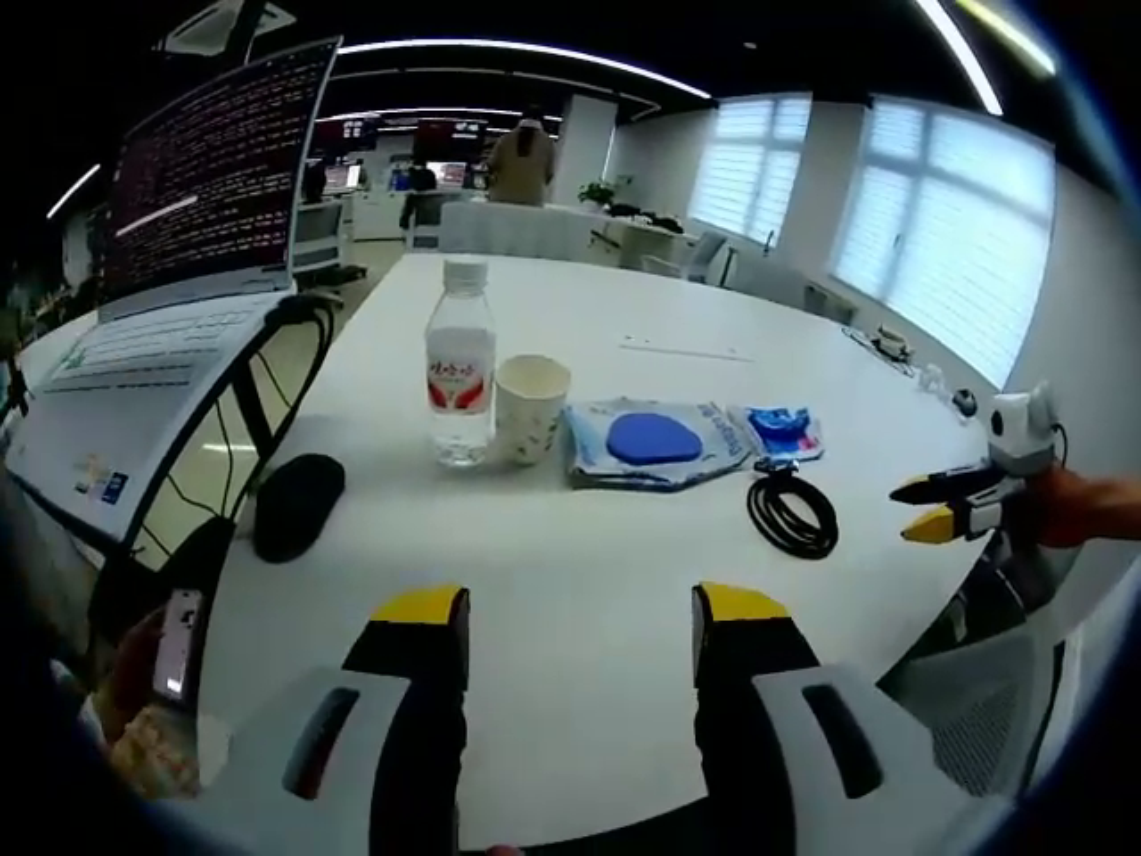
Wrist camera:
<question>If the image is split into two equal columns numbered 0 and 1 from the right, which holds the black mouse, column 1 or column 0?
a: column 1
b: column 0</question>
<answer>a: column 1</answer>
<question>If this photo is mirrored horizontally, which side of the black mouse will the small blue packet seen at (779, 428) be on, right or left?
a: left
b: right</question>
<answer>a: left</answer>
<question>Scanning the image column by column from right to left, which do you reach first, the small blue packet seen at (779, 428) or the paper cup?
a: the paper cup
b: the small blue packet</question>
<answer>b: the small blue packet</answer>
<question>Flicking between left and right images of a stereo camera here, which would appear to jump less: the small blue packet seen at (779, 428) or the paper cup?
a: the small blue packet
b: the paper cup</question>
<answer>a: the small blue packet</answer>
